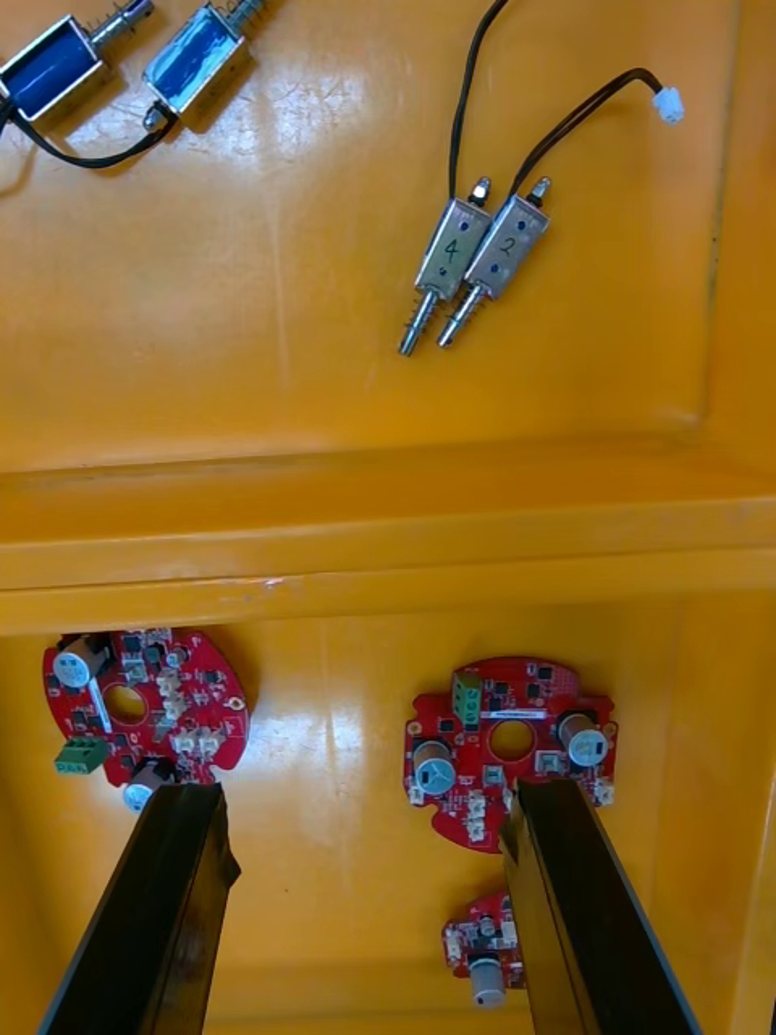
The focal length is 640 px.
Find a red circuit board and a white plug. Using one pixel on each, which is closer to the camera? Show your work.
Red circuit board: at (480, 796), depth ≈ 27.2 cm
White plug: at (670, 105), depth ≈ 16.5 cm
Comparison: 16.5 < 27.2
Closer: white plug
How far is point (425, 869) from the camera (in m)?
0.302
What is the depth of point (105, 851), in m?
0.302
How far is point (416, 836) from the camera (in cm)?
29.5
